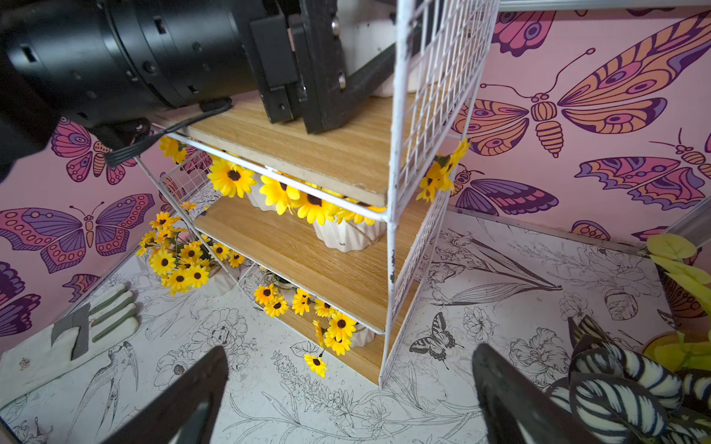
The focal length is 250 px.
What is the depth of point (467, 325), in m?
0.456
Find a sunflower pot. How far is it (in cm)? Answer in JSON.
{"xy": [346, 236], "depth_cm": 25.5}
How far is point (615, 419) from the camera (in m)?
0.185
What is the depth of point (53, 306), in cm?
59.6
